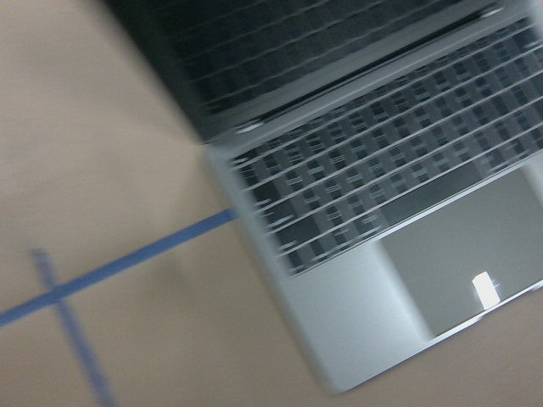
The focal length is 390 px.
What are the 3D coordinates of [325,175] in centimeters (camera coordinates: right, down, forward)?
(4.2, -2.3, 30.8)

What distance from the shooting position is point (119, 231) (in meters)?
0.305

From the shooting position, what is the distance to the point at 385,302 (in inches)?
11.97

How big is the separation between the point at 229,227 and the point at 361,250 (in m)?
0.104

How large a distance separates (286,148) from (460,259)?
16.1cm

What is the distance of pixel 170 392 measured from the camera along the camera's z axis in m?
0.298

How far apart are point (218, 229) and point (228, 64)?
0.125 meters

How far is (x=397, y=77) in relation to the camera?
31.3 cm

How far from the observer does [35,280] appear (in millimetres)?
301

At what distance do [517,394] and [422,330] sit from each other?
89 millimetres

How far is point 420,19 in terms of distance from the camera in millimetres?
315

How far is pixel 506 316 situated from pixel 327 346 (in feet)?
0.464

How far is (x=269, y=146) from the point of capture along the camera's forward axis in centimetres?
30.7

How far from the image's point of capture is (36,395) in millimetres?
296

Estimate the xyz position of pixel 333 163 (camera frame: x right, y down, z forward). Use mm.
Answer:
(48, -33, 309)

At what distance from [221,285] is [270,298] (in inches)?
1.51

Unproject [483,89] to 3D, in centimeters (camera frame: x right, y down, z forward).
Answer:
(16.9, -9.3, 31.4)

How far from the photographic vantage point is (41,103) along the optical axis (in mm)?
310
